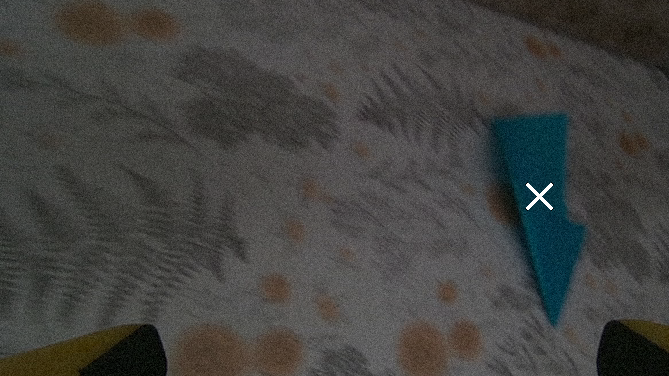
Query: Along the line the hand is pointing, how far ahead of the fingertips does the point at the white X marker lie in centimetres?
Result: 30.0
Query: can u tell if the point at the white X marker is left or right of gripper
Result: right
